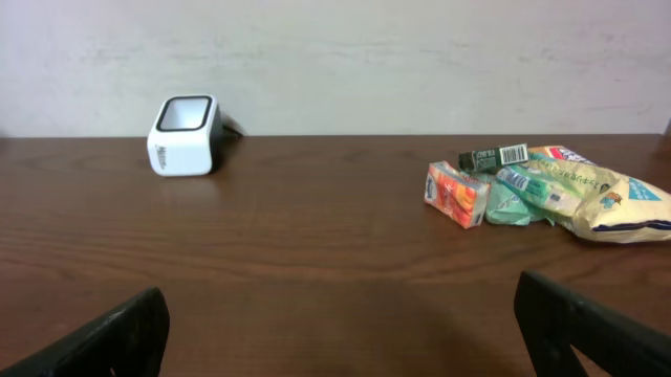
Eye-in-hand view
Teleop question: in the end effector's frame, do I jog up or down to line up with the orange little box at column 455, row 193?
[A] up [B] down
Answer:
B
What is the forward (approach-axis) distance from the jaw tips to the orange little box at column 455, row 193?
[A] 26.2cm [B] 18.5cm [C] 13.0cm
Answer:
A
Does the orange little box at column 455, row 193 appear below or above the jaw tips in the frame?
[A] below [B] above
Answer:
B
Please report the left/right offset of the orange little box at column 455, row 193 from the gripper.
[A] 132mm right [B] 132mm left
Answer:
A
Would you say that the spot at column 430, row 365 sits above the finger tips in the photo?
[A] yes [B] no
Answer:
B
